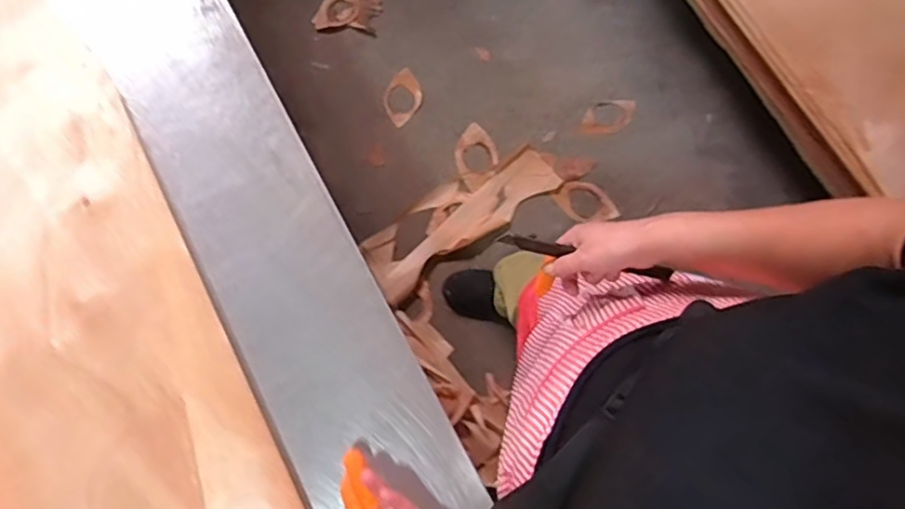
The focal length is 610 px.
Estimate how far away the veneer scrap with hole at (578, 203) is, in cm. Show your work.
Opposite edges: (554, 202), (613, 202)
True span ≈ 14.4 cm
Apparent span = 613 - 554 = 59 px
Distance = focal length · true span / apparent span = 610 · 14.4 / 59 = 148.9 cm
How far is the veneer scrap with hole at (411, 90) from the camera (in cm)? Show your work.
Opposite edges: (419, 81), (386, 114)
True span ≈ 12.2 cm
Apparent span = √((419 - 386)² + (114 - 81)²) = 47 px
Distance = focal length · true span / apparent span = 610 · 12.2 / 47 = 158.3 cm
